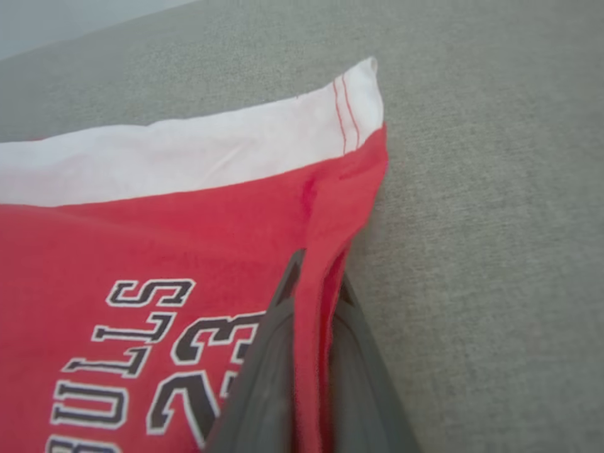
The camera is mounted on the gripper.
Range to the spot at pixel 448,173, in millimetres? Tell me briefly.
I'd say 116 mm.

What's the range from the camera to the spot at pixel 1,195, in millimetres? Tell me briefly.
159 mm or so.

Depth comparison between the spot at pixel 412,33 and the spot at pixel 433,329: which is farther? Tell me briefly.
The spot at pixel 412,33.

